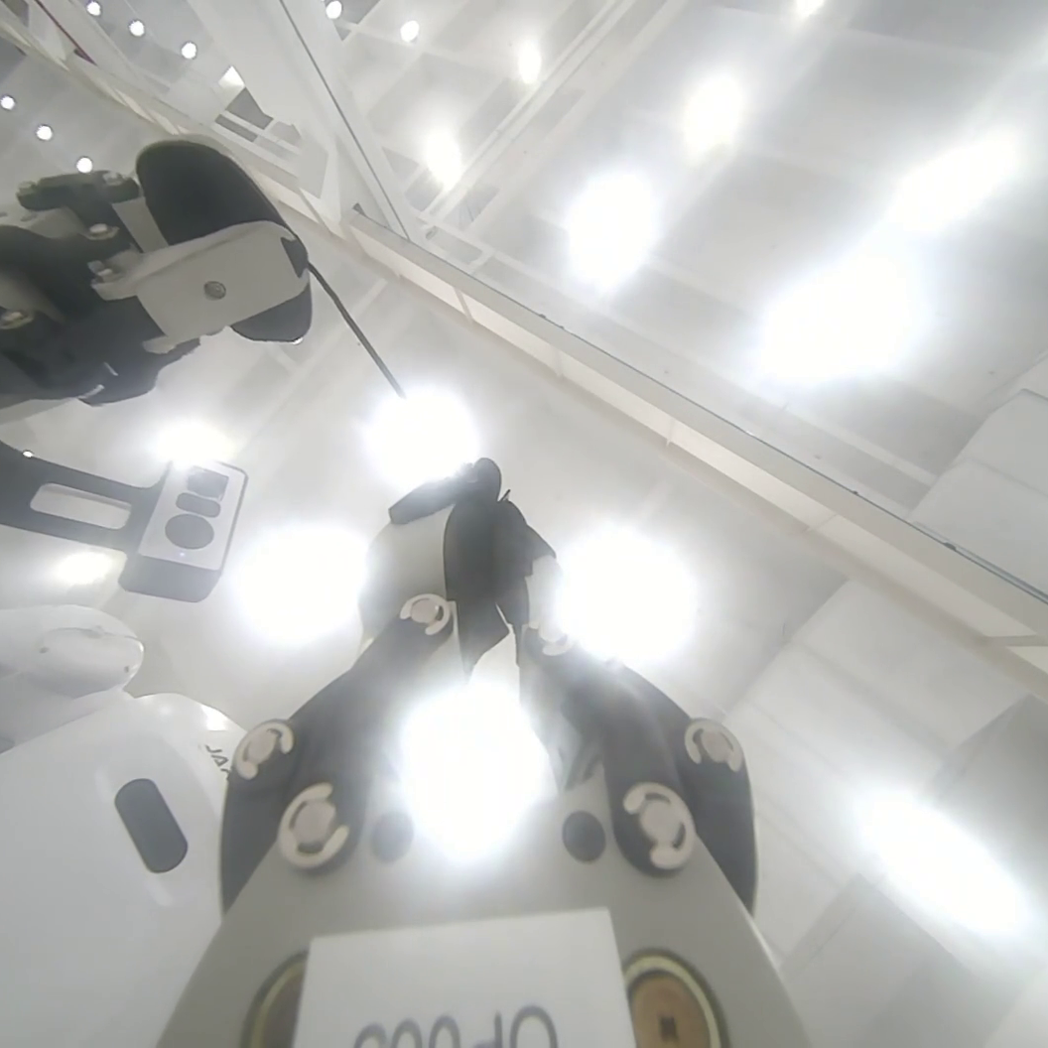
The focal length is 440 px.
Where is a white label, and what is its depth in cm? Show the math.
Pixel: (543, 981)
Edge pixels: (306, 978), (621, 978)
Size in the image = 621 - 306 = 315 px
Physical size ≈ 3.5 cm
Depth = focal length * physical size / size in the image = 440 * 3.5 / 315 = 4.9 cm
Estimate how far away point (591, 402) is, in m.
5.137
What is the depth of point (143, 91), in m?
4.452
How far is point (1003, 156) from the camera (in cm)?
374.5
